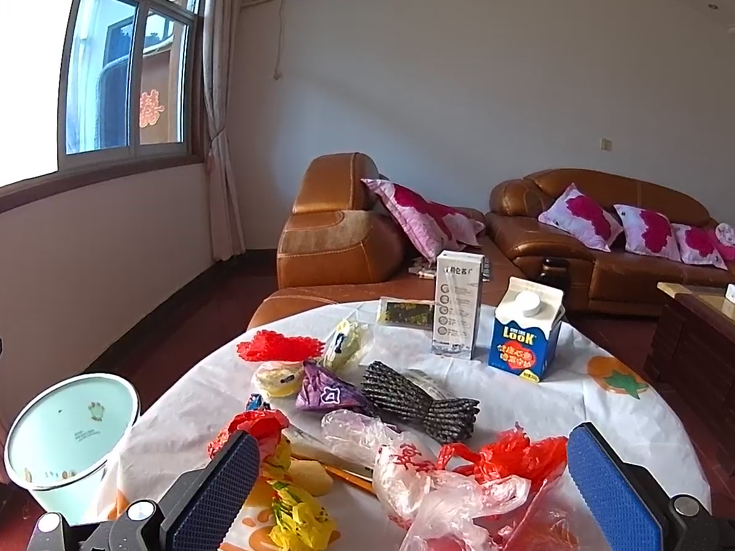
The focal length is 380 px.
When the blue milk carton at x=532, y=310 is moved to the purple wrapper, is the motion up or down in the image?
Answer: Down
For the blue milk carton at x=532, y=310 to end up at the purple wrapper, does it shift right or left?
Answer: Left
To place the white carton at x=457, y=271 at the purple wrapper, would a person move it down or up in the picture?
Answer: Down
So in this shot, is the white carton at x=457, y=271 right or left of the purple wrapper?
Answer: Right
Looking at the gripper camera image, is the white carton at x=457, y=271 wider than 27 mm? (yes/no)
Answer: Yes
